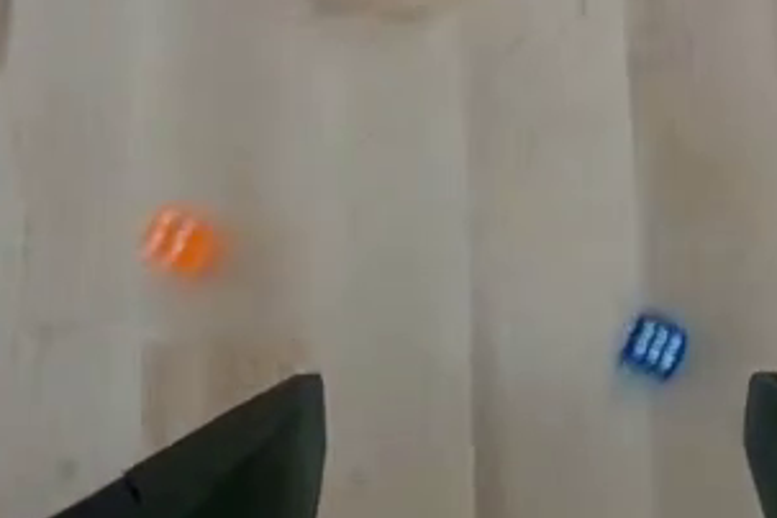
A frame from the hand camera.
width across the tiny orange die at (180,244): 2 centimeters.
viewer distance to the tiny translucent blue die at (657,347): 22 centimeters.
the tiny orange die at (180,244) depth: 22 centimeters.
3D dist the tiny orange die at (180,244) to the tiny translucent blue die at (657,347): 13 centimeters.
